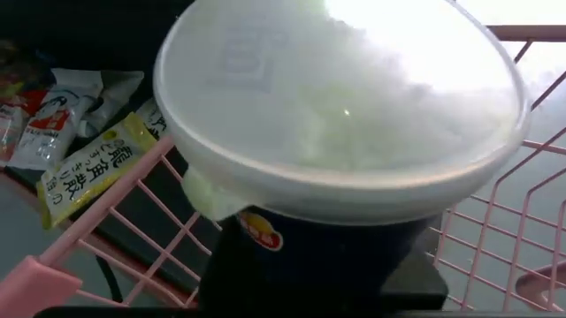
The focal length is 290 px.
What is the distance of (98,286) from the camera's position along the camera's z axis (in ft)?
2.95

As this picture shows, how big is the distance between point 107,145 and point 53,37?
427 millimetres

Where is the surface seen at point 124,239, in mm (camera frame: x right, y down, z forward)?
(-213, 108, 394)

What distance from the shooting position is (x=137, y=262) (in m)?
0.37

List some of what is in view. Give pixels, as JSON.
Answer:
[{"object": "dark can", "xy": [309, 264]}]

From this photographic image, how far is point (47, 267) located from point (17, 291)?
1.3 centimetres

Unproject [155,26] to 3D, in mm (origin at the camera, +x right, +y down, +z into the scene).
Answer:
(-216, -228, 497)

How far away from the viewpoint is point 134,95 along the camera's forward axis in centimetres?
60.9

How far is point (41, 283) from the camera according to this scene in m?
0.14

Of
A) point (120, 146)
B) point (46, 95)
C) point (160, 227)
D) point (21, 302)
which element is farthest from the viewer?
point (46, 95)

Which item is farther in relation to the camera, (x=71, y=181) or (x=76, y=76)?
(x=76, y=76)

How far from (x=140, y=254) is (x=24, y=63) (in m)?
0.71

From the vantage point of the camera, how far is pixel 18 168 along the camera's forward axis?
537 millimetres

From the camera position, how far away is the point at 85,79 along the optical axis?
57.9 centimetres

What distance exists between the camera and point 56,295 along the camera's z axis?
0.474 ft

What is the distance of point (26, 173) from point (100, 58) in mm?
295

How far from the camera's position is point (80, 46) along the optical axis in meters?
0.68

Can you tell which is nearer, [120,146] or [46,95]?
[120,146]
